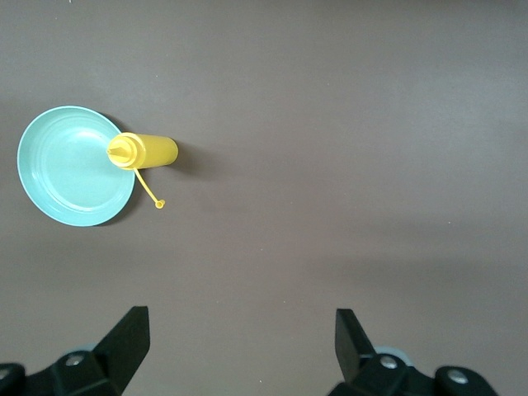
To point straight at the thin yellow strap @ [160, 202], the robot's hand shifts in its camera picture up.
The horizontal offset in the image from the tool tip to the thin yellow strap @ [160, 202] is 12.6 cm to the left.
